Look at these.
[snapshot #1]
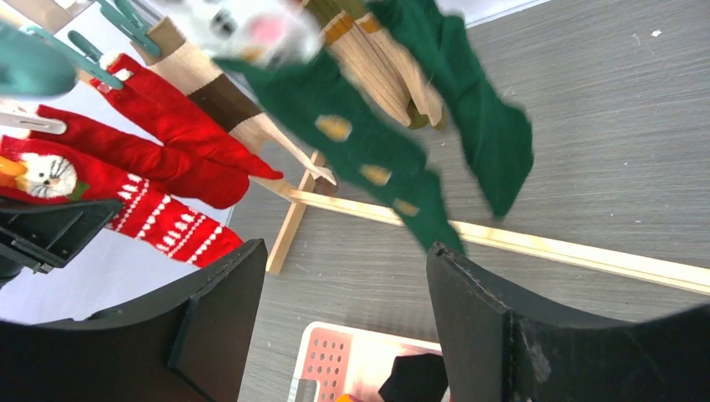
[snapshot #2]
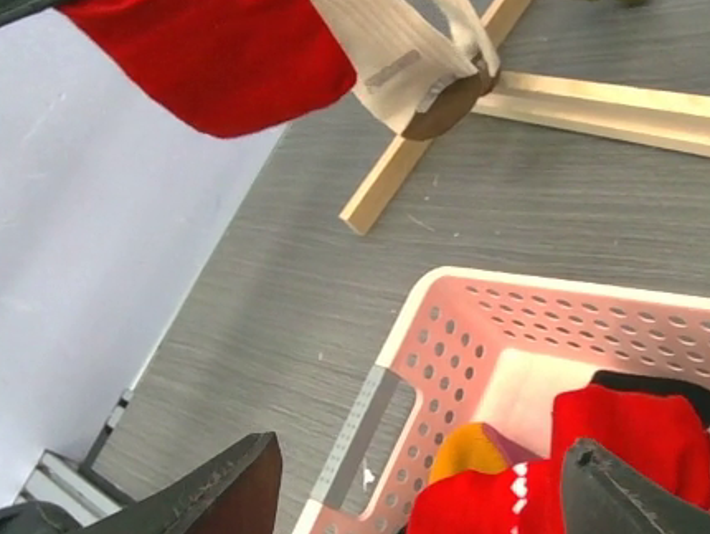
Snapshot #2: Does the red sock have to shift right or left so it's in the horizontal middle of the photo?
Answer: Right
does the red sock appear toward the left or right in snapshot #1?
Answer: Left
